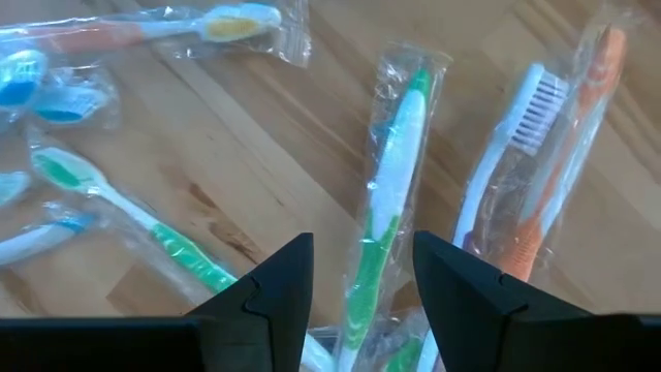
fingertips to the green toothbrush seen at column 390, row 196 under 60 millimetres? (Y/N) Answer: Y.
